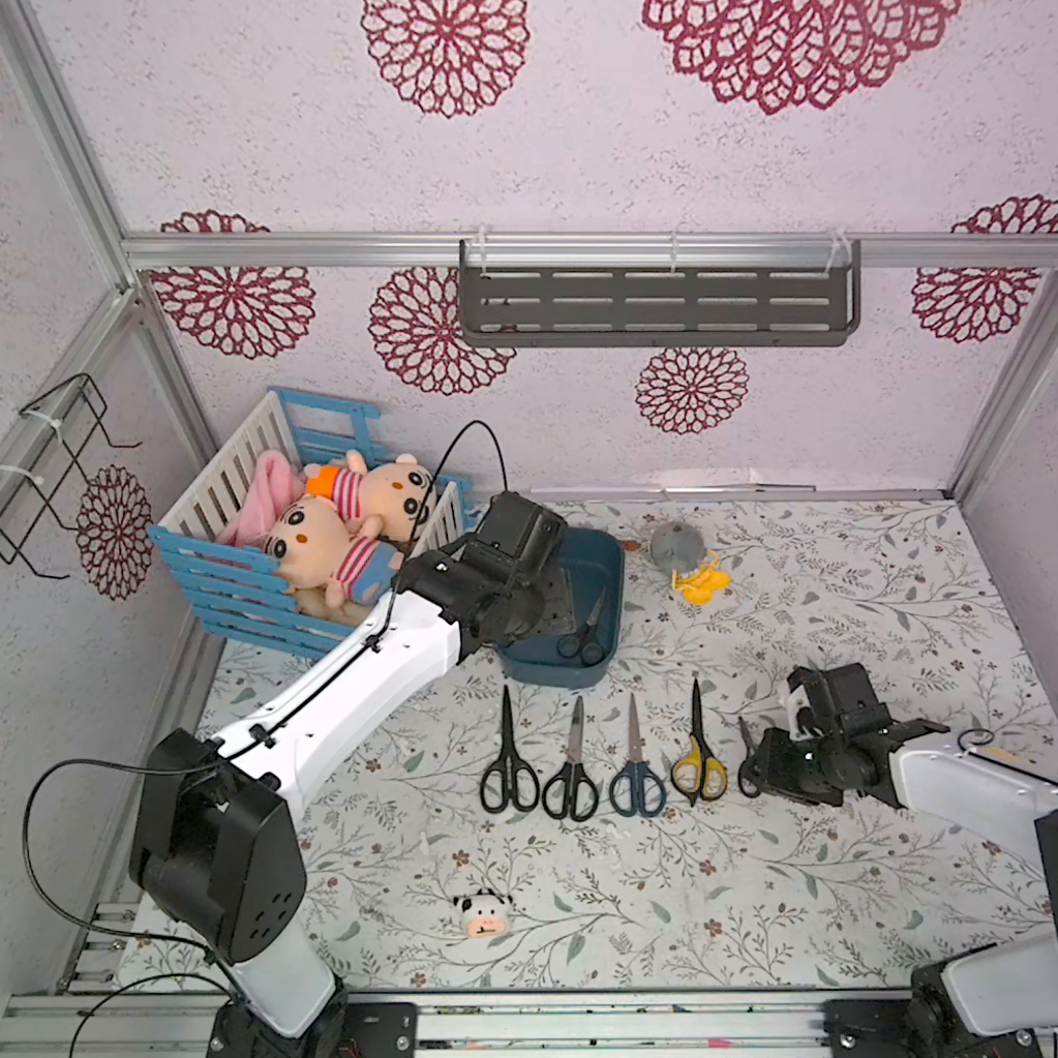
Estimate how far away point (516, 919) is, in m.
0.835
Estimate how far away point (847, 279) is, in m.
0.947
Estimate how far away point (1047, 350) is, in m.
1.043
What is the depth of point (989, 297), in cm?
105.3
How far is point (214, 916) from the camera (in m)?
0.455
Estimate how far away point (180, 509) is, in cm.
94.4
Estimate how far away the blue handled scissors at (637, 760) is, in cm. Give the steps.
Edge pixels: (637, 706), (637, 813)
Actual size ≈ 13.6 cm
Size in the image = 813 - 706 = 107 px
Focal length ≈ 770 px
Depth = focal length * actual size / size in the image = 770 * 13.6 / 107 = 97.9 cm
